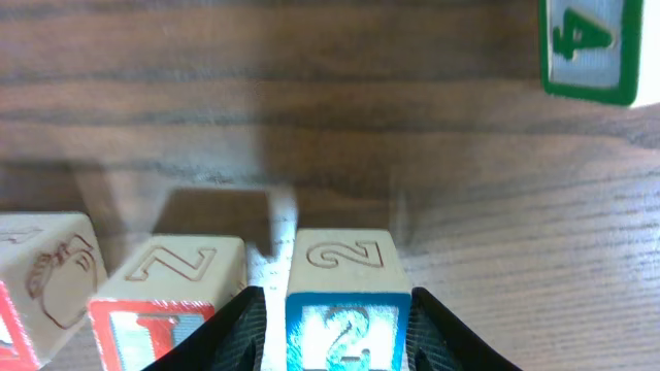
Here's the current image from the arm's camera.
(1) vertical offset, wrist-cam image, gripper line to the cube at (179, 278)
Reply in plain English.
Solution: Target offset 14 millimeters up.
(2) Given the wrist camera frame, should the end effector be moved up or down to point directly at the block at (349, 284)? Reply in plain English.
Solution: The gripper should go up.
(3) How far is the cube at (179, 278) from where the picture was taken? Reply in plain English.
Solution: 85 millimeters from the camera.
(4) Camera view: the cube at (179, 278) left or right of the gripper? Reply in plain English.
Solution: I'd say left.
